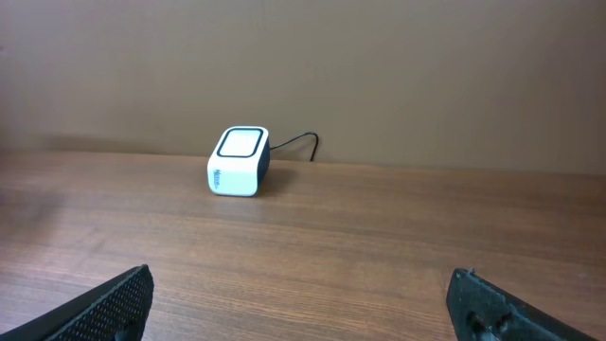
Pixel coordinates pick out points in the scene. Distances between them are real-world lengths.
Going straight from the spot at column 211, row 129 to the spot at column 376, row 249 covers 45 cm.
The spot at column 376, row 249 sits 39 cm from the camera.
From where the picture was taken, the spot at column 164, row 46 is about 61 cm away.
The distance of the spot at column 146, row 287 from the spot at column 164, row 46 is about 64 cm.
